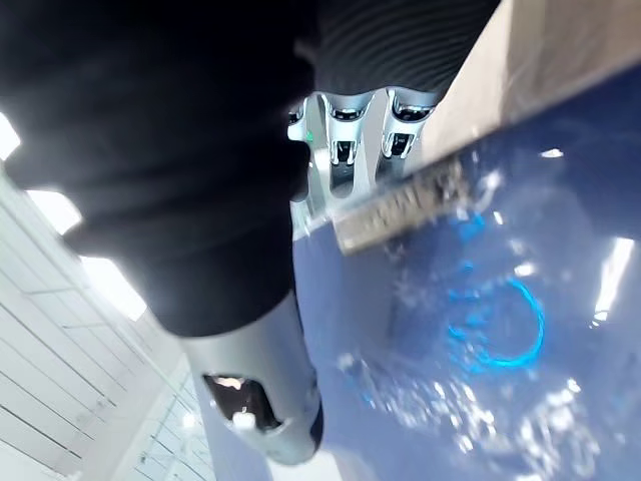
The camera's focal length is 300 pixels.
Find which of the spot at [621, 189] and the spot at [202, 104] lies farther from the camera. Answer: the spot at [621, 189]
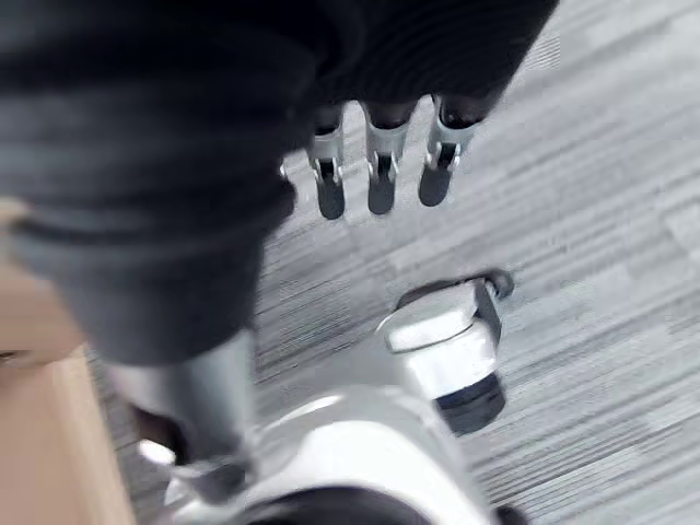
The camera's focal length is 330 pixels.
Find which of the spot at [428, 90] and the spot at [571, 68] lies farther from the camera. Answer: the spot at [571, 68]
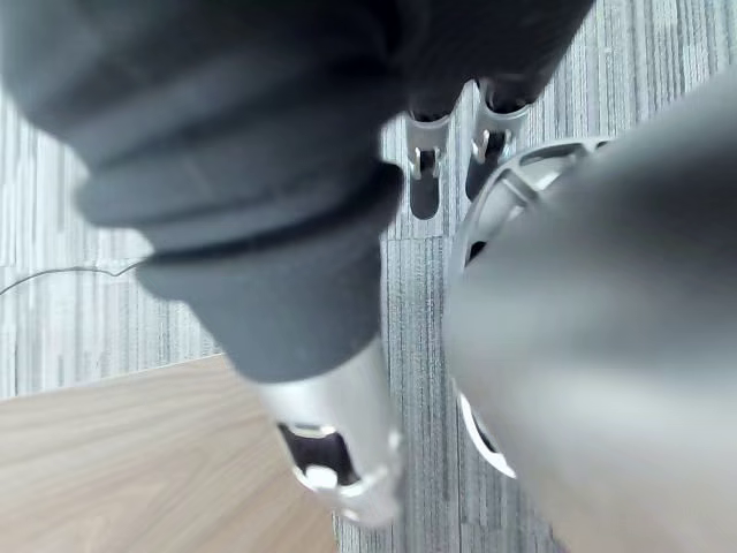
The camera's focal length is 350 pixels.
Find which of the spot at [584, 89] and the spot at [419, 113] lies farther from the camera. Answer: the spot at [584, 89]
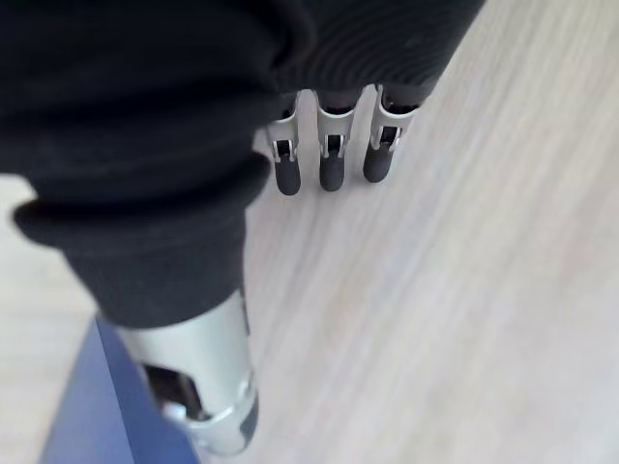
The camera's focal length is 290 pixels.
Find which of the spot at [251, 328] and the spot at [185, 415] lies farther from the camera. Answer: the spot at [251, 328]
